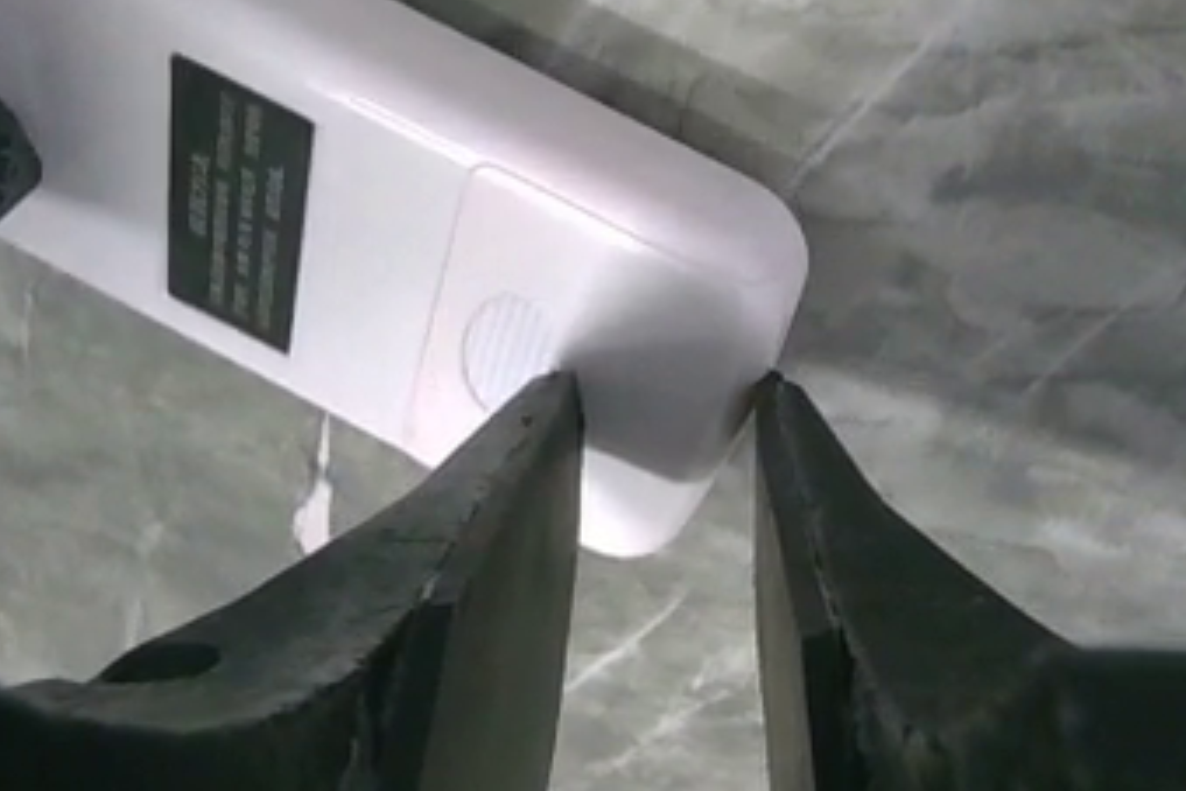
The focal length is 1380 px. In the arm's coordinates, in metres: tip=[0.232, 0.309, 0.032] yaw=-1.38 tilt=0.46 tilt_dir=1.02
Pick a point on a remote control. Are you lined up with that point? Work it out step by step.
Remote control: at (57, 1)
Spot straight below the gripper: (661, 408)
Error right in the picture ≈ -0.065 m
Error up in the picture ≈ 0.040 m
Picture right, in the arm's axes = (cos(yaw), sin(yaw)) = (cos(-1.38), sin(-1.38)) = (0.190, -0.982)
Picture up, in the arm's axes = (-sin(yaw), cos(yaw)) = (0.982, 0.190)
Move = error right × picture right + error up × picture up = -0.065 × (0.190, -0.982) + 0.040 × (0.982, 0.190) = (0.027, 0.071) m
New position = tip + move = (0.232, 0.309) + (0.027, 0.071) = (0.259, 0.380) m
Distance to move = √(0.027² + 0.071²) = 0.076 m
Lined up (within 0.02 m)? 0.076 ≥ 0.02, so no
